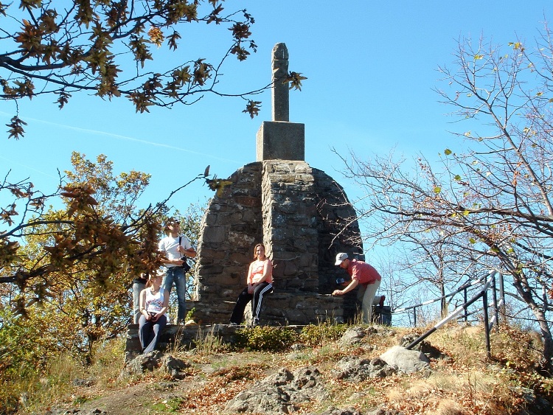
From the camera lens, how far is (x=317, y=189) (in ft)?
42.3

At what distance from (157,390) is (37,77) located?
4.30 meters

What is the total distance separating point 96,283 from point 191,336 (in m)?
5.44

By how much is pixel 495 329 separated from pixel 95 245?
5.79 meters

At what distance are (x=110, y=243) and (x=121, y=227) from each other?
0.82 ft

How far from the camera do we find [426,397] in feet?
21.9

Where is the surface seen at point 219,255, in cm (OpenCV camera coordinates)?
(-103, 86, 1237)

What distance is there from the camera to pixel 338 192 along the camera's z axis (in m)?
13.0

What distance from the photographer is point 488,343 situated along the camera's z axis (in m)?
7.93

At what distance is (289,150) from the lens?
44.0ft

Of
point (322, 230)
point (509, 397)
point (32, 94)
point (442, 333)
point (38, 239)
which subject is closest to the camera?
point (32, 94)

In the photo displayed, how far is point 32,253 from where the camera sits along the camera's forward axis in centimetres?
1667

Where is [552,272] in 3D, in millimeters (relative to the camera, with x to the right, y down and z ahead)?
(3356, 789, 8336)

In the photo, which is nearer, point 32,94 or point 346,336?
point 32,94

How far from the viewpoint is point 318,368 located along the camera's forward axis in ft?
27.1

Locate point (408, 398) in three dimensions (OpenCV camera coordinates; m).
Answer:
(1.30, 1.88, 6.75)

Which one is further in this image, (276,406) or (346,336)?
(346,336)

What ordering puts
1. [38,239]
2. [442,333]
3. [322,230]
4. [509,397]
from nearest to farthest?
[509,397]
[442,333]
[322,230]
[38,239]

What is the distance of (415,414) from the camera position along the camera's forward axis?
6375 millimetres

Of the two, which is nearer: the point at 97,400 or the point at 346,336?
the point at 97,400

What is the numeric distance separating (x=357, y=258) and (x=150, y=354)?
498 cm

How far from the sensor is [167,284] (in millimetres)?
10602

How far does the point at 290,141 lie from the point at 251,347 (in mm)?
4947
